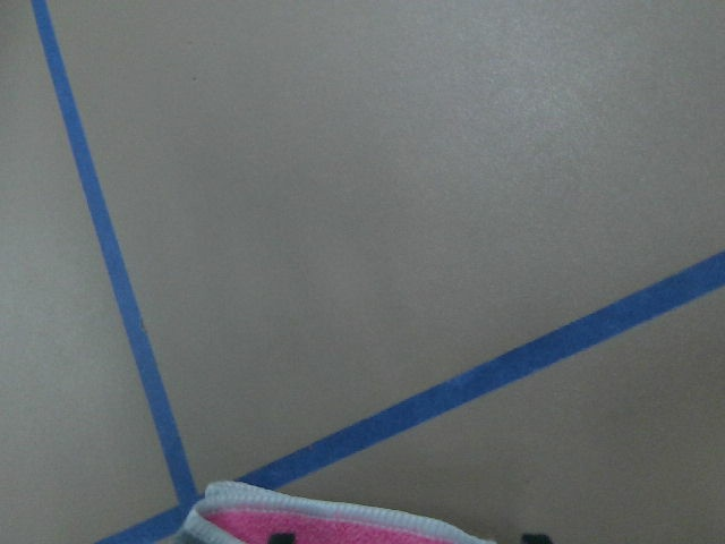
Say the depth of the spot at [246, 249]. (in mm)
approx. 233 mm

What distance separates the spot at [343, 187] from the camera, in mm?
approx. 223 mm

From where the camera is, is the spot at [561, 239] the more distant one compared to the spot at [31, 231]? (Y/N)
N

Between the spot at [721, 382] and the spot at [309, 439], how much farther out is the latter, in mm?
approx. 41 mm

